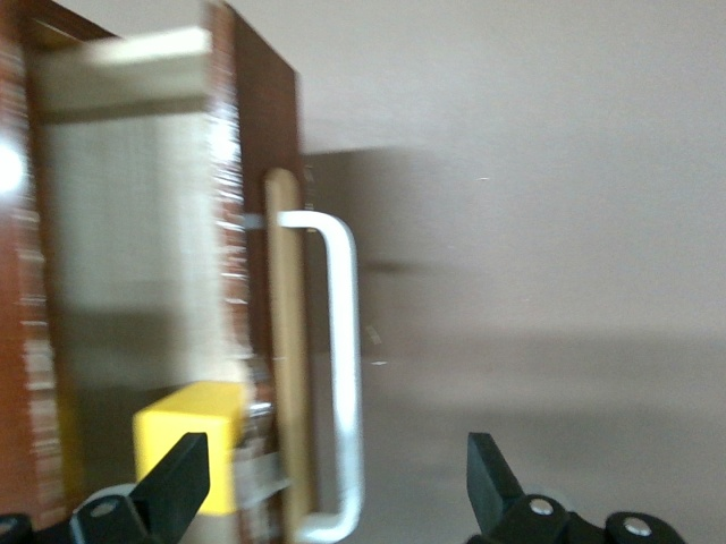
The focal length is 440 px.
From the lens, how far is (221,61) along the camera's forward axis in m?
0.174

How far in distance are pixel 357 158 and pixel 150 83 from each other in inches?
6.77

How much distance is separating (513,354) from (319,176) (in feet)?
0.685

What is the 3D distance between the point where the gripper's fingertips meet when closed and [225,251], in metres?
0.089

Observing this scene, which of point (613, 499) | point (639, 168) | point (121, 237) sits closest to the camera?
point (121, 237)

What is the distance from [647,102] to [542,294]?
14.8 centimetres

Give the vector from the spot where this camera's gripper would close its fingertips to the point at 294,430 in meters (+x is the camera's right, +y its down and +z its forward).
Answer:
(-0.026, 0.015, 0.056)

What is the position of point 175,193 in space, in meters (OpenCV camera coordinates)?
(-0.106, -0.046, 0.243)

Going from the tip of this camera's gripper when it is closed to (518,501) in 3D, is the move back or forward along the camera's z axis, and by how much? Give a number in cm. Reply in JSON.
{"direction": "back", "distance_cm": 5.6}

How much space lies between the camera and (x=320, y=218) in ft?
0.686

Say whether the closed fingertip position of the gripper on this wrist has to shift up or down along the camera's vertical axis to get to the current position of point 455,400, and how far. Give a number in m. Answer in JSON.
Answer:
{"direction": "down", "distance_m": 0.037}

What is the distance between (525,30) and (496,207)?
127mm

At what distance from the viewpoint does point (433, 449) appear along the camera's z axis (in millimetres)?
360

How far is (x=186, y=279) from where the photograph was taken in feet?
0.823

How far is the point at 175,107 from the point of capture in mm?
229

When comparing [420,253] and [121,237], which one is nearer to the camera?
[121,237]

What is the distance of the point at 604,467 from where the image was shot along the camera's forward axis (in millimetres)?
328

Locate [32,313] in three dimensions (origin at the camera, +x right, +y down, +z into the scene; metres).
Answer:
(-0.139, 0.015, 0.181)

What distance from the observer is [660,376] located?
312 mm

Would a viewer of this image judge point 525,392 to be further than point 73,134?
Yes

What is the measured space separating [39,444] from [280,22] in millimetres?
334

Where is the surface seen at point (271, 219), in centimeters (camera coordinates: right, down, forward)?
(-4.4, -2.7, 20.6)

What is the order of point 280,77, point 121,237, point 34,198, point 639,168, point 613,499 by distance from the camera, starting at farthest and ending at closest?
point 613,499
point 639,168
point 121,237
point 280,77
point 34,198

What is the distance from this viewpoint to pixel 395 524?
1.229 feet

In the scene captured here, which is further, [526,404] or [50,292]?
[526,404]

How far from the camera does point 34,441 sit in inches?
7.27

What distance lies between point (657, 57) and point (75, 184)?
0.368 meters
